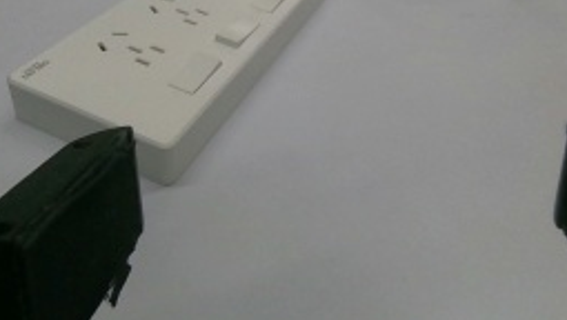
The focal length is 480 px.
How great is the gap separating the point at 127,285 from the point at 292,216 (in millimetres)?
73

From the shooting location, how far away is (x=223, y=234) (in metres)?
0.207

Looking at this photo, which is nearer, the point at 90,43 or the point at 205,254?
the point at 205,254

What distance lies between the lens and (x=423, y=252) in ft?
0.699

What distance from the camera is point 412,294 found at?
198 millimetres

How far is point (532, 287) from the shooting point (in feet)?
0.682

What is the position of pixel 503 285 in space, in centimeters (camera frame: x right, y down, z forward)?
(9.4, 5.3, 20.7)

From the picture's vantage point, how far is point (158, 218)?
8.18 inches

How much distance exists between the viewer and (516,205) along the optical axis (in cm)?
23.9

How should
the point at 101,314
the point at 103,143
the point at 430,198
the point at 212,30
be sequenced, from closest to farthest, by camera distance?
the point at 103,143
the point at 101,314
the point at 430,198
the point at 212,30

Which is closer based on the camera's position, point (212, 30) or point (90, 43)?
point (90, 43)

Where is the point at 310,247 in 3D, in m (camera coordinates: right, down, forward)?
(0.011, 0.037, 0.207)

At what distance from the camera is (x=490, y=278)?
0.208 m

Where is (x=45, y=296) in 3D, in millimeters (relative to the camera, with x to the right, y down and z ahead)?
(-31, 18, 66)

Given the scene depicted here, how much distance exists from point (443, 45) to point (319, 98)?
0.119 m

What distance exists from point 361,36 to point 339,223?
0.160 metres

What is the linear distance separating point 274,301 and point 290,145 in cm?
8.4

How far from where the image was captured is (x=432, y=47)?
0.329m

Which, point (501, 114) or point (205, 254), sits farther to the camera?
point (501, 114)

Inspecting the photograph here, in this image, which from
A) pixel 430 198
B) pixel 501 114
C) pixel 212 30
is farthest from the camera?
pixel 501 114

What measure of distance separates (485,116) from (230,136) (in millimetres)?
154

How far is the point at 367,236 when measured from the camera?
215 mm

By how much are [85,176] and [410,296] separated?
15.6 centimetres
